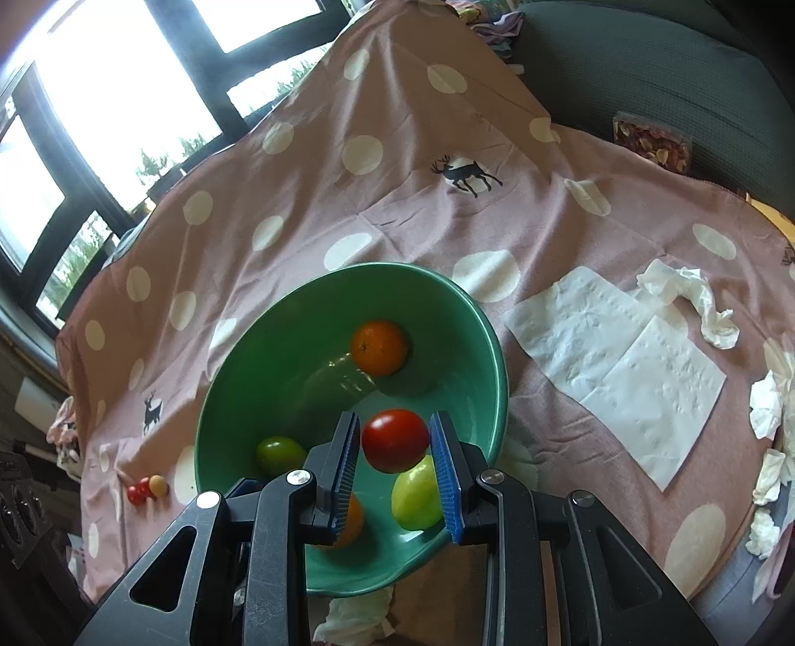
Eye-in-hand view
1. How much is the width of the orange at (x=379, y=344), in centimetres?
4.2 cm
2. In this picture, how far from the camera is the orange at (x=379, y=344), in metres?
0.217 m
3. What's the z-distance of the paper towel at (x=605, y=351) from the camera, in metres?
0.184 m
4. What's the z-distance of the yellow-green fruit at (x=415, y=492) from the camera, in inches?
5.8 in
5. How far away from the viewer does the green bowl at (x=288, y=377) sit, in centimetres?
23.7 cm
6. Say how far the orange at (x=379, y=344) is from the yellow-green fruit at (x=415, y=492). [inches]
4.2 in
